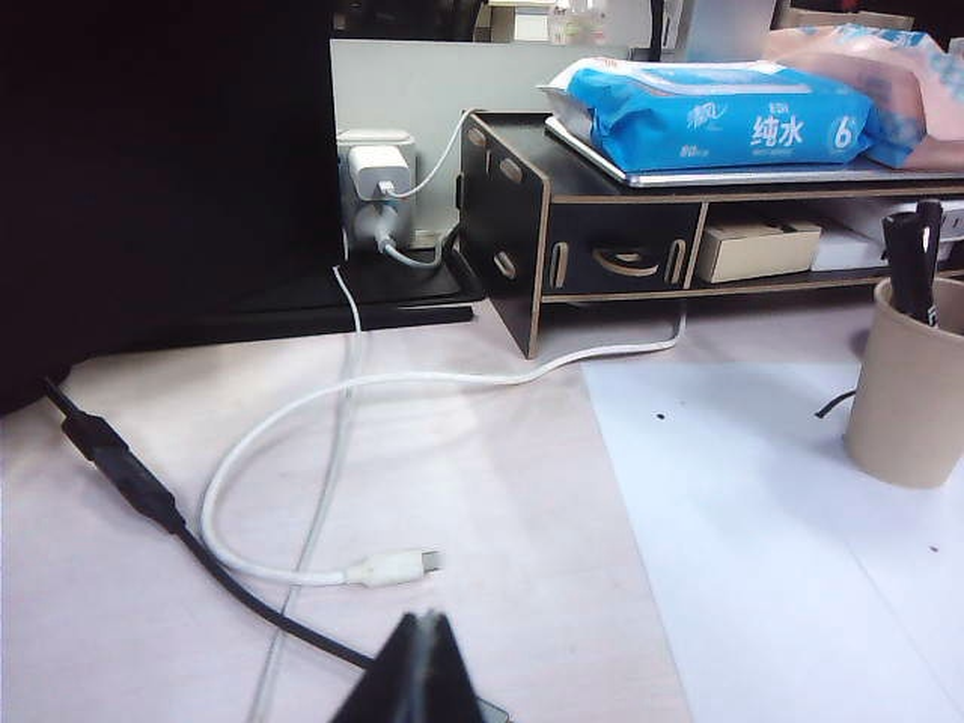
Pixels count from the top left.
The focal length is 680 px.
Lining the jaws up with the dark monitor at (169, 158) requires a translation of 15.1 centimetres to the left and 0.4 centimetres up.
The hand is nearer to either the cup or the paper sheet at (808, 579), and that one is the paper sheet.
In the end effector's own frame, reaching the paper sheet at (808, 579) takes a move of 14.6 centimetres to the right, 15.1 centimetres down and 15.6 centimetres forward.
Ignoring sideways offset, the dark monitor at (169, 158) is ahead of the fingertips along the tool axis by 27.4 centimetres.
